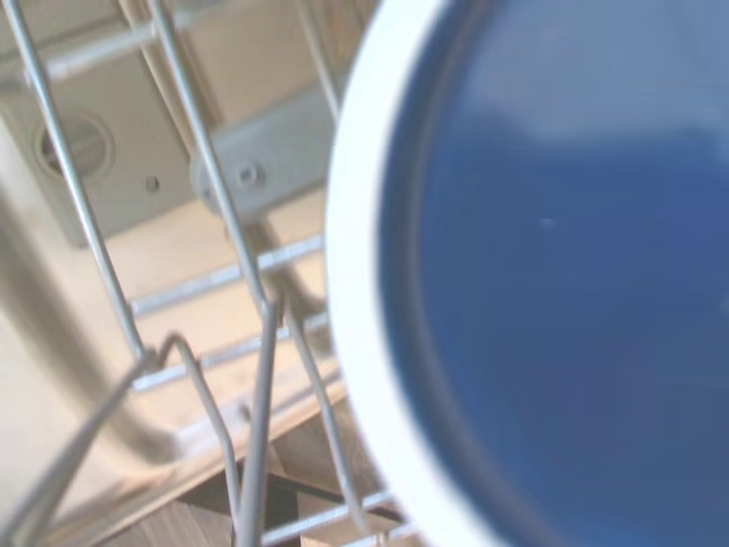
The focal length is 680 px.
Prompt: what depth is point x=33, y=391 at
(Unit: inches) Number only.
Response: 14.8

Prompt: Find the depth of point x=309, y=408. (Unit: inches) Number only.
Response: 18.1

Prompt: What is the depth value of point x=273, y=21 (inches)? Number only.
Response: 15.9

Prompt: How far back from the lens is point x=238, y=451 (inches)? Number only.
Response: 17.7

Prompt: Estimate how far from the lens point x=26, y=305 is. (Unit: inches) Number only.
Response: 14.6

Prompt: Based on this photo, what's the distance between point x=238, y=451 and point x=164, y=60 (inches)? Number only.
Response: 9.6

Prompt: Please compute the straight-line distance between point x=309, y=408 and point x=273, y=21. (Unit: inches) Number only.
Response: 9.7

